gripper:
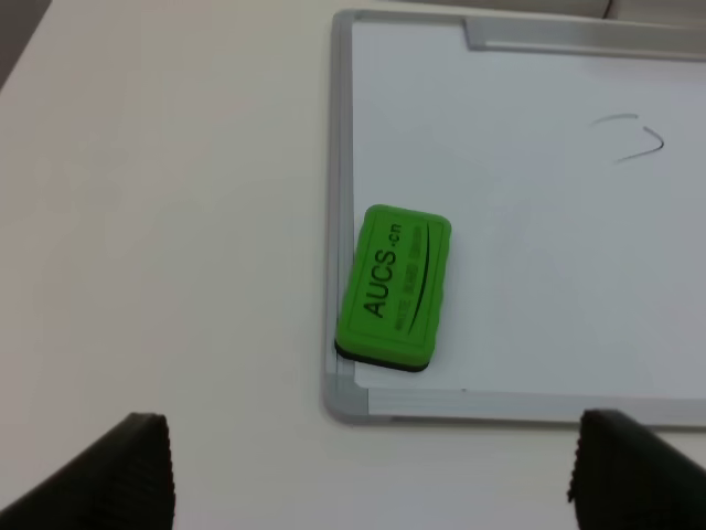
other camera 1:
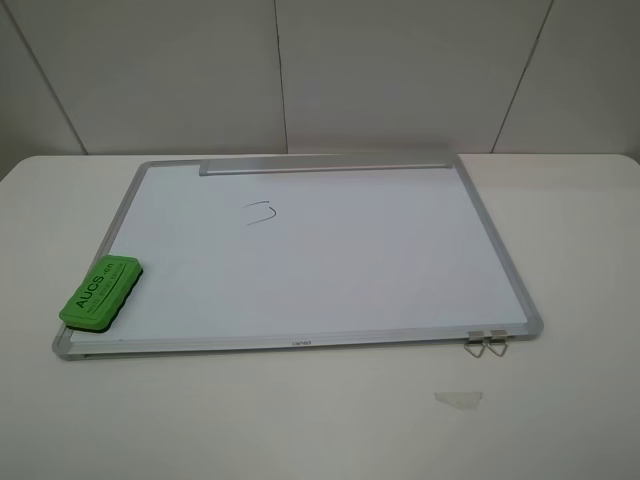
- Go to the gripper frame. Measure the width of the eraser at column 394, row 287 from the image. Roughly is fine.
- 6 cm
